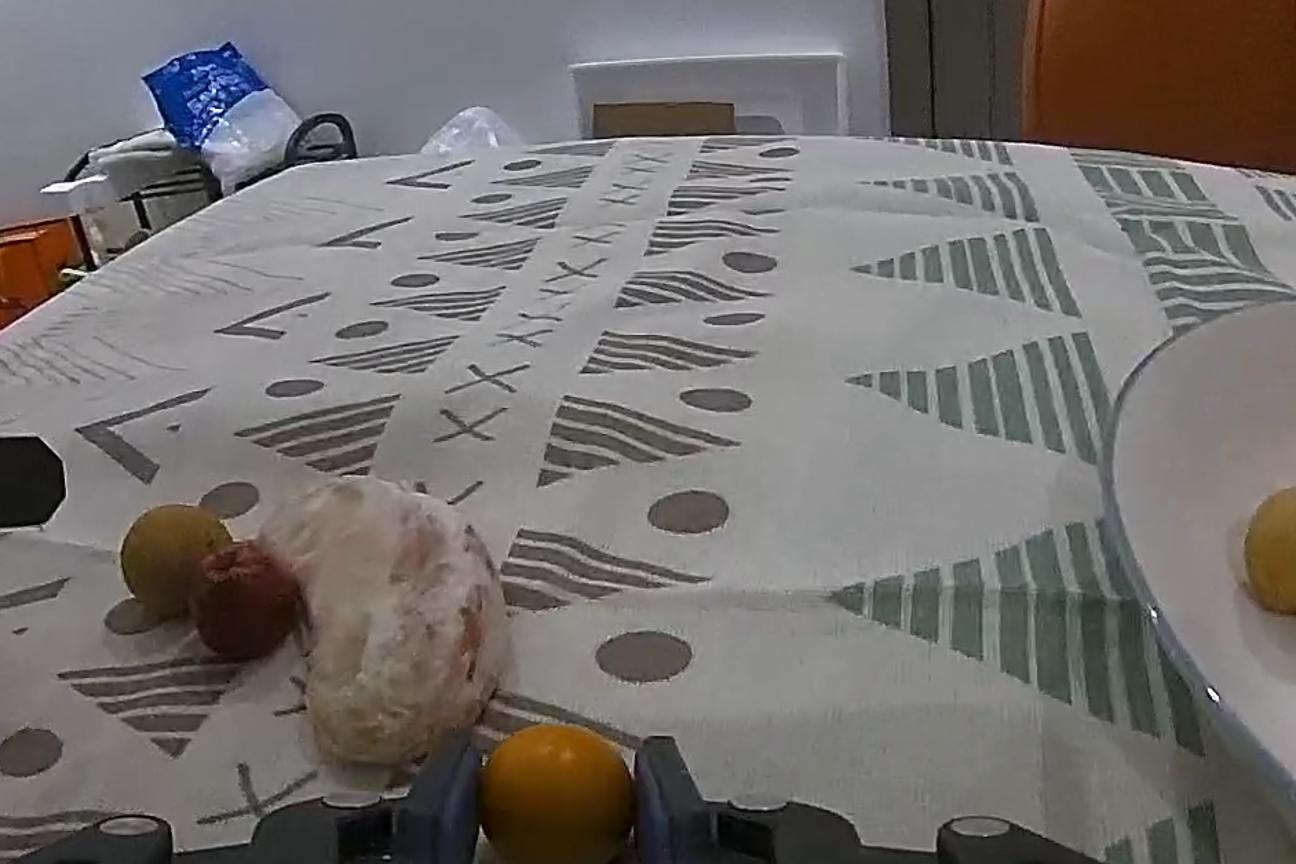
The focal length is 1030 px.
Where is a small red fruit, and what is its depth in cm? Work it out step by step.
Pixel: (248, 601)
Edges: (202, 562), (283, 643)
Size in pixels = sqrt((283 - 202)**2 + (643 - 562)**2) = 115 px
Real size ~ 2.5 cm
Depth = focal length * real size / size in pixels = 1030 * 2.5 / 115 = 22.4 cm
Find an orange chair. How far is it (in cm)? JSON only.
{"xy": [1295, 43], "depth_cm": 55.2}
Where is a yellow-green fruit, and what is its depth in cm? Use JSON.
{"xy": [172, 553], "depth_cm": 22.9}
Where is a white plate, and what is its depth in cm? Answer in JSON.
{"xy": [1143, 484], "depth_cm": 16.8}
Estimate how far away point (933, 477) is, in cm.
23.3
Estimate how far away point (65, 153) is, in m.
2.148
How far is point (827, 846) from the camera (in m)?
0.089
